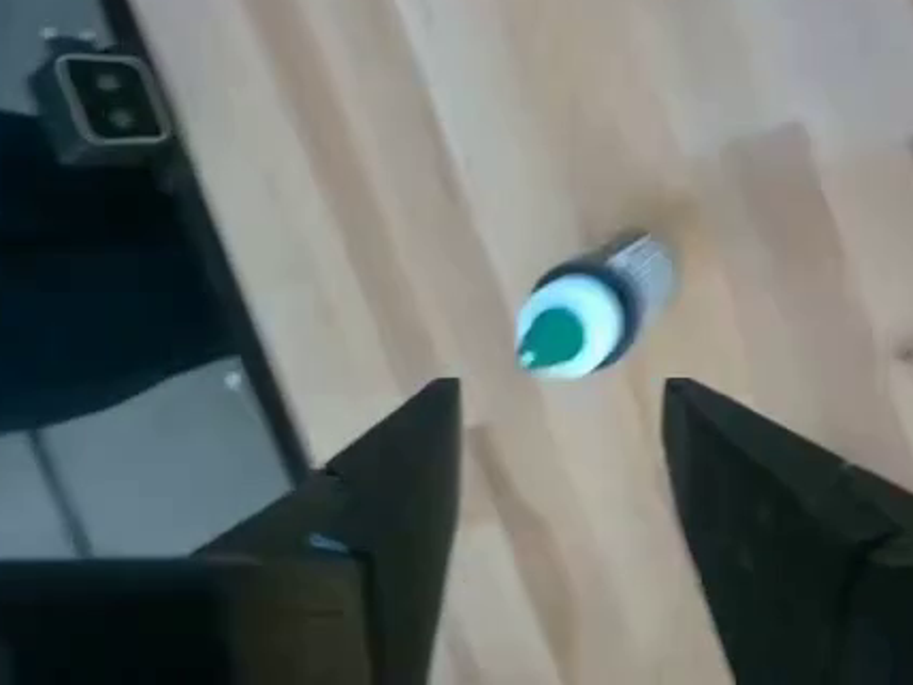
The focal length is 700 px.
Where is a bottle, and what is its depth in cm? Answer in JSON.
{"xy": [602, 297], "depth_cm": 19.5}
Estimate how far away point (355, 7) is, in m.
0.302
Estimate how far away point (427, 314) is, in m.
0.320
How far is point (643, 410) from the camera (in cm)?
29.0
